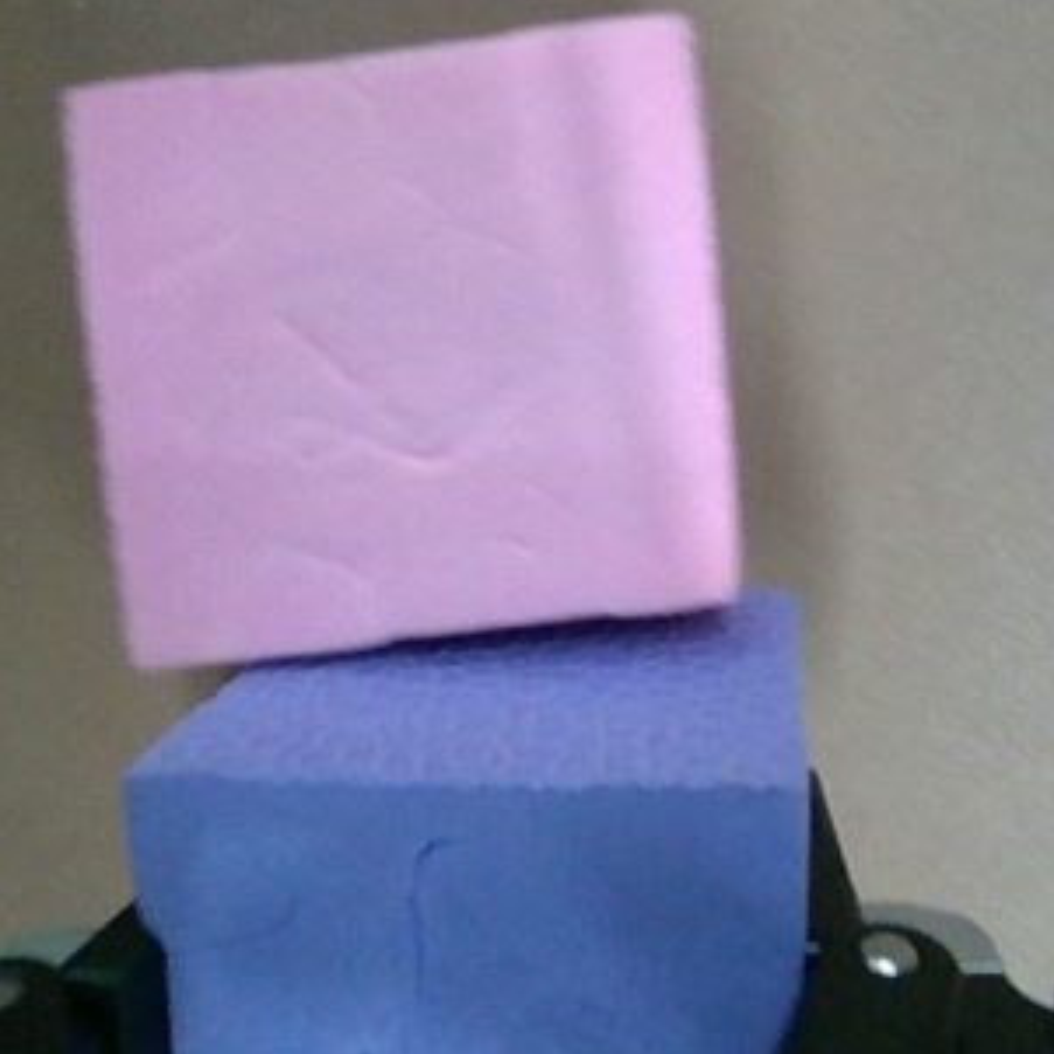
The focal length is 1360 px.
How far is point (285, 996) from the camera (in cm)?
10.9
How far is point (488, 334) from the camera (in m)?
0.13
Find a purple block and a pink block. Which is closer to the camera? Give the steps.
Purple block: at (474, 891), depth ≈ 10.7 cm
Pink block: at (404, 288), depth ≈ 13.1 cm
Depths: 10.7 < 13.1
Answer: purple block
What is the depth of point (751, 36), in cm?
18.8
